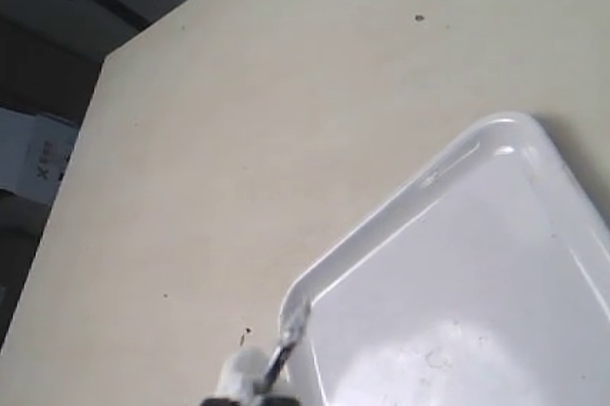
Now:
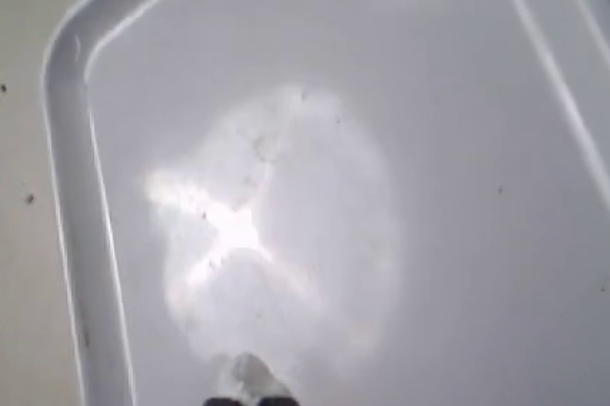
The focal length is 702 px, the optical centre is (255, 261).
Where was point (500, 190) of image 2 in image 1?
[584, 376]
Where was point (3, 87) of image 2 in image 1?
[248, 330]
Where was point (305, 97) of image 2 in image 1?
[457, 325]
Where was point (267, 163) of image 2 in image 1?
[437, 368]
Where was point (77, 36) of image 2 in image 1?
[302, 295]
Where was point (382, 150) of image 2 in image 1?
[509, 356]
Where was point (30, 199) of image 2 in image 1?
hidden
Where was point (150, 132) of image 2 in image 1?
[354, 353]
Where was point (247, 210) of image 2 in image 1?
[424, 399]
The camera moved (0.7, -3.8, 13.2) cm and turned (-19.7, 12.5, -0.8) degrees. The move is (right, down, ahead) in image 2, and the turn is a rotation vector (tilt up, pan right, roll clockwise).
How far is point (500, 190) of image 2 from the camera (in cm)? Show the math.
Match in image 1: (584, 376)
Lens distortion: small
With the camera's turn undone = (584, 376) rotated by (19.7, -12.5, 0.8) degrees = (412, 135)
Shift in x = 412 - 500 = -88 px
Pixels from centre = 412 - 255 = 157 px
Depth = (focal length × move right - pixels from centre × move ahead) / shift = (702 × 0.7 - 157 × 13.2) / (-88) = (491.4 - 2072.4) / (-88) = -1581 / (-88) = 18.0 cm
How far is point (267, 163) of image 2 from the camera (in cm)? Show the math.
Match in image 1: (437, 368)
Lens distortion: small
With the camera's turn undone = (437, 368) rotated by (19.7, -12.5, 0.8) degrees = (279, 125)
Shift in y = 125 - 163 = -38 px
Pixels from centre = 125 - 261 = -136 px
Depth = (focal length × move down - pixels from centre × move ahead) / shift = (702 × (-3.8) - (-136) × 13.2) / (-38) = (-2667.6 - (-1795.2)) / (-38) = -872.4 / (-38) = 23.0 cm
